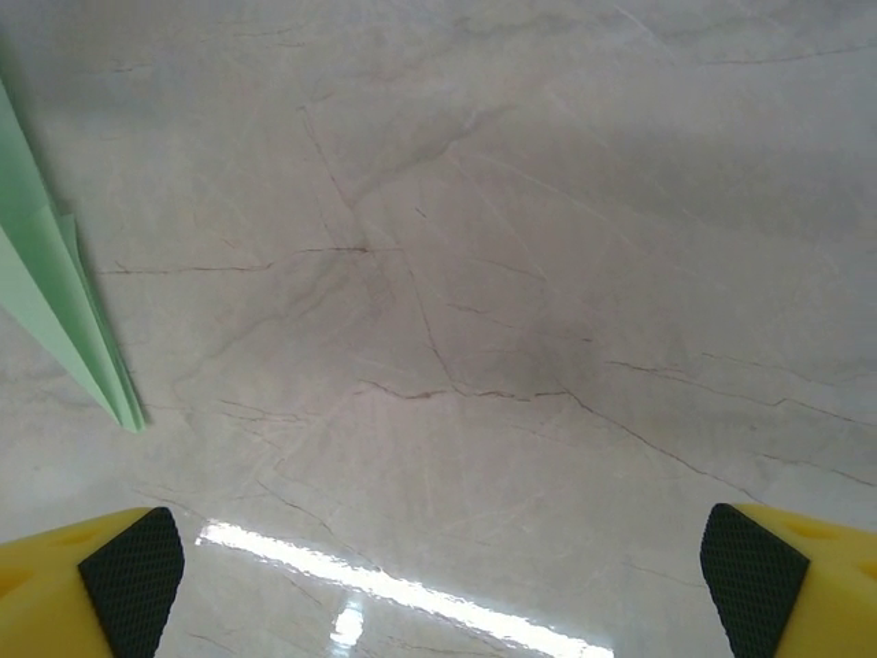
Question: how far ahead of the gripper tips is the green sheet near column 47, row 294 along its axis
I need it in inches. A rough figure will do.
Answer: Roughly 5in.

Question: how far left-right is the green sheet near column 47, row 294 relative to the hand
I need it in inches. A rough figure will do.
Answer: 6in to the left, approximately.

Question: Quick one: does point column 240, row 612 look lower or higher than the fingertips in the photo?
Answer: In the photo, point column 240, row 612 appears lower than the fingertips.

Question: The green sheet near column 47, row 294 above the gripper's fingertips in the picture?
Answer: Yes.

